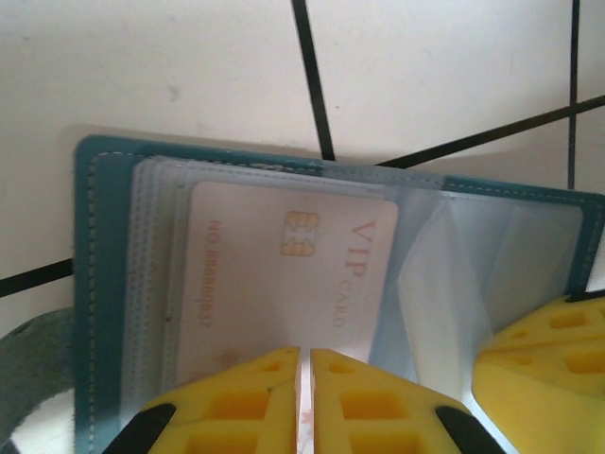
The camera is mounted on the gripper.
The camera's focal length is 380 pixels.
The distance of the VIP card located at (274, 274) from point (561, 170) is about 0.121 metres.
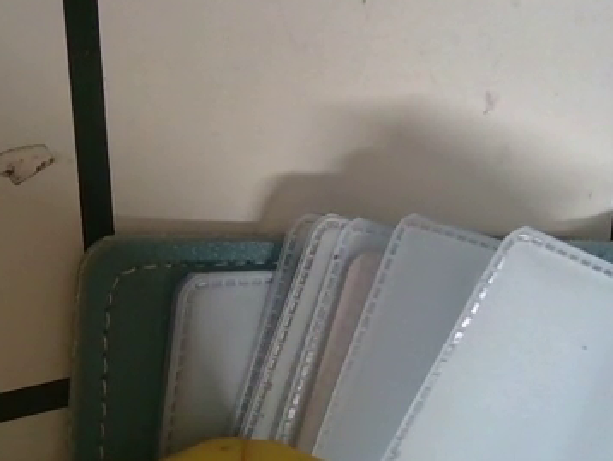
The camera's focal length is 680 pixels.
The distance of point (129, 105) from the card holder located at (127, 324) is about 0.027 metres.
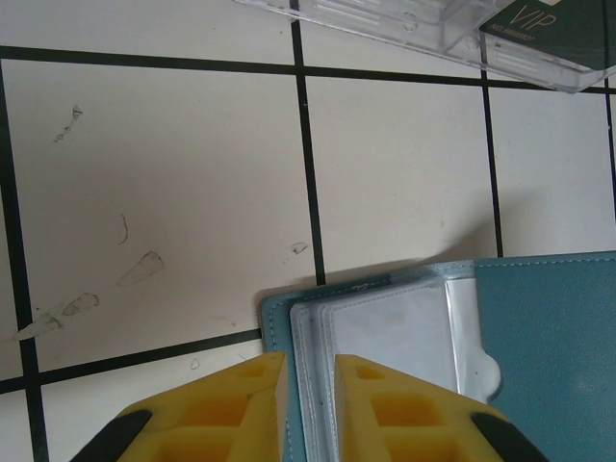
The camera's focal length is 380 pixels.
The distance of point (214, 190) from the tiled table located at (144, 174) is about 0.024 metres.
